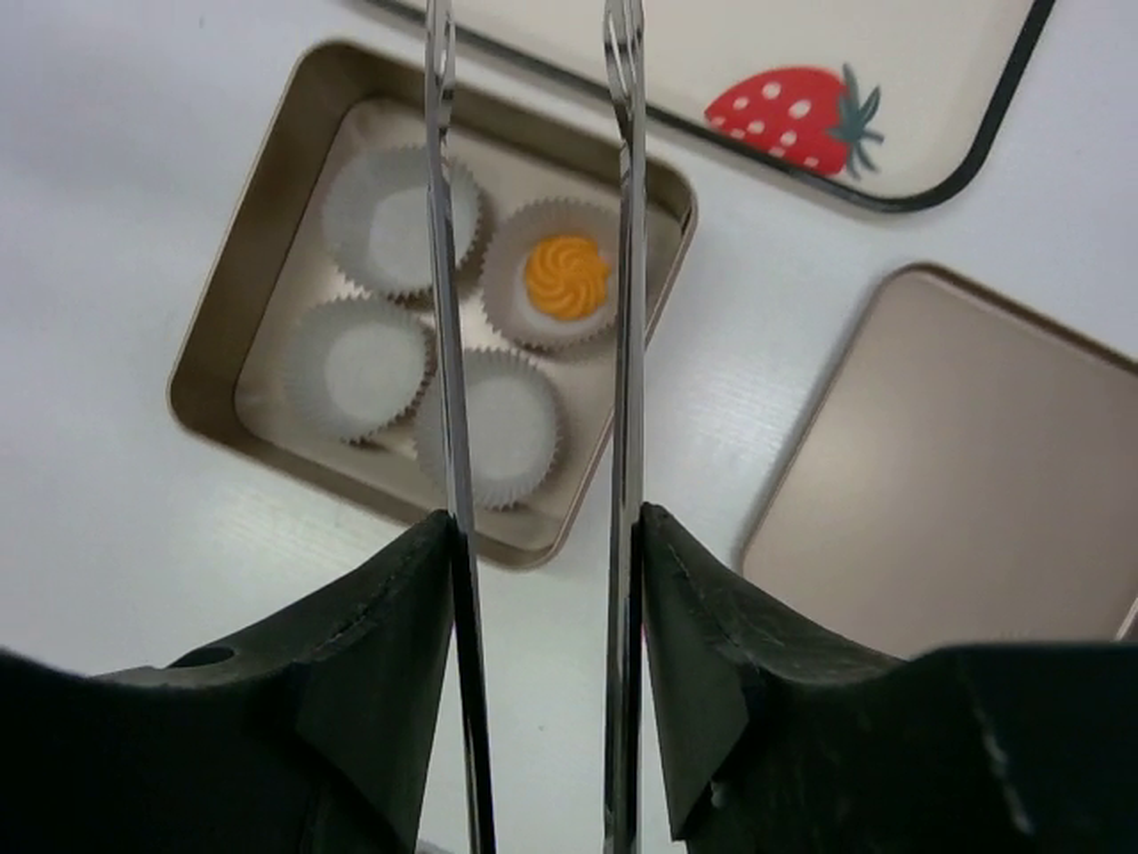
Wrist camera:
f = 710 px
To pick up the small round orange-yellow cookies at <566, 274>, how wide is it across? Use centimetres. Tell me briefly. Around 4.0cm across.
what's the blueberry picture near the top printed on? it's a strawberry, on a cream tray or lid
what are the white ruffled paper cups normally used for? holding baked treats or sweets
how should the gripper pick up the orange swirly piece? gently by its sides, without squeezing hard
